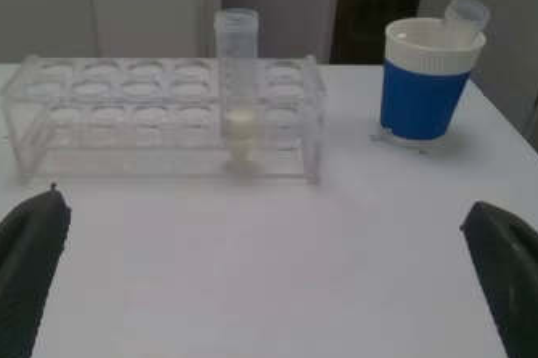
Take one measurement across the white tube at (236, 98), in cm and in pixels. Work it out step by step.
Real size ≈ 12.0 cm
Opposite edges: (236, 8), (236, 170)
Apparent size = 170 − 8 = 162 px
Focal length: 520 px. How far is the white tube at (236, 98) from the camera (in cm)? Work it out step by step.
Depth = focal length × real size / apparent size = 520 × 12.0 / 162 = 38.5 cm
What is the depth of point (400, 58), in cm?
41.3
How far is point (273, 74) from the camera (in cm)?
41.7
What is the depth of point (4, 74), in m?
0.577
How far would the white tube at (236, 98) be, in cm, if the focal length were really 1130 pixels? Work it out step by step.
Depth = focal length × real size / apparent size = 1130 × 12.0 / 162 = 83.7 cm
